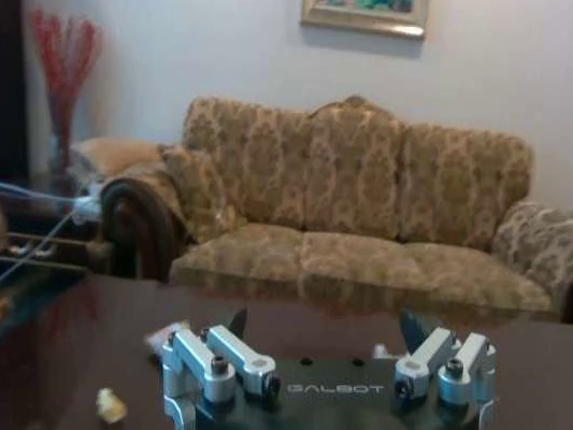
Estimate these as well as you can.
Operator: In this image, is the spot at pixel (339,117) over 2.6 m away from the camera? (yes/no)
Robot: no
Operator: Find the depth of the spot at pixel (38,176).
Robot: Relative to the camera, the spot at pixel (38,176) sits at a depth of 2.15 m.
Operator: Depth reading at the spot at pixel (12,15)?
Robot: In this image, the depth of the spot at pixel (12,15) is roughly 2.23 m.
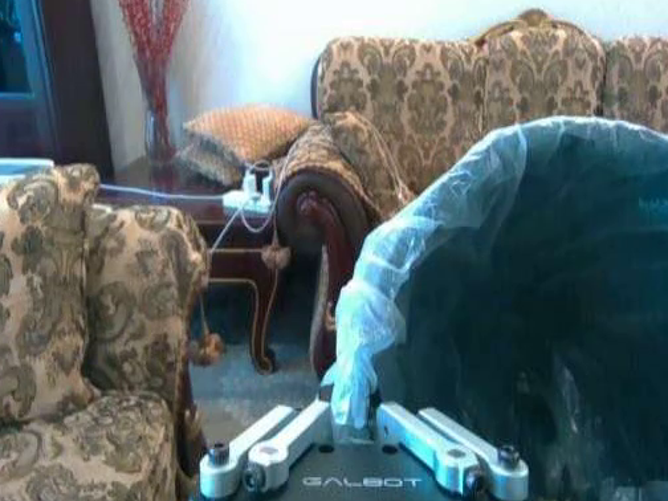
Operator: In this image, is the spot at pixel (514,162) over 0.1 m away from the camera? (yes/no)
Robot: yes
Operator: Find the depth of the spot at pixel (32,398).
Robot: Relative to the camera, the spot at pixel (32,398) sits at a depth of 0.79 m.
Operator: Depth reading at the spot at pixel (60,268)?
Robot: In this image, the depth of the spot at pixel (60,268) is roughly 0.85 m.
